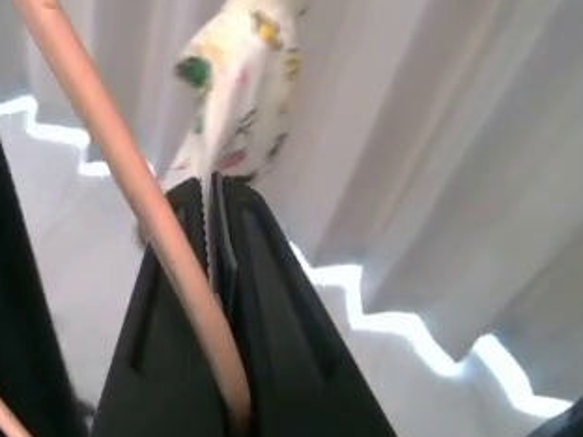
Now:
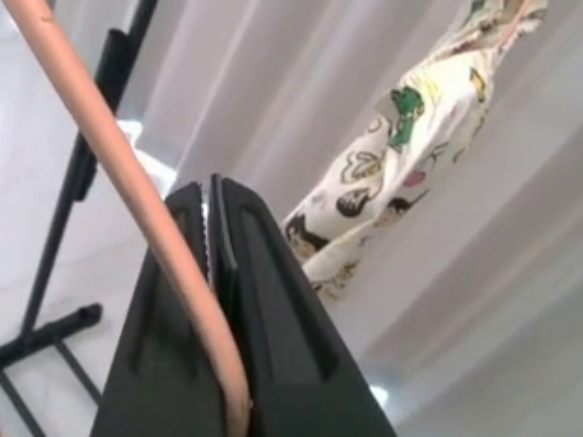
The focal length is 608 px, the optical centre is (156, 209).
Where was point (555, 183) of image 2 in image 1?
[433, 35]
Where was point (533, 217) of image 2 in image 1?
[423, 74]
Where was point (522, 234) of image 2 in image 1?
[418, 94]
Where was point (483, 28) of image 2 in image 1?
out of view
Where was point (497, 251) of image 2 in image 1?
[401, 117]
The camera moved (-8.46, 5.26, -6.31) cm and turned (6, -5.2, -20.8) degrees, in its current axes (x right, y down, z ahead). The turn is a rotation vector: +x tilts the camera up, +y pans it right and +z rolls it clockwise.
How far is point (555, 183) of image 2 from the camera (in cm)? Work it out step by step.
Match in image 1: (433, 35)
Lens distortion: too large to triangulate
Estimated depth ~ 100.4 cm
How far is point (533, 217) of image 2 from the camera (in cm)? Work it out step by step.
Match in image 1: (423, 74)
Lens distortion: small
Corrected for the turn = (423, 74) rotated by (-6, 5.2, 20.8) degrees = (509, 250)
Shift in y = 250 - 217 = 33 px
Pixels from centre = 250 - 209 = 41 px
Depth = (focal length * move down - pixels from centre * move ahead) / shift = (608 * 5.26 - 41 * (-6.31)) / 33 = (3198.08 - (-258.71)) / 33 = 3456.79 / 33 = 104.8 cm
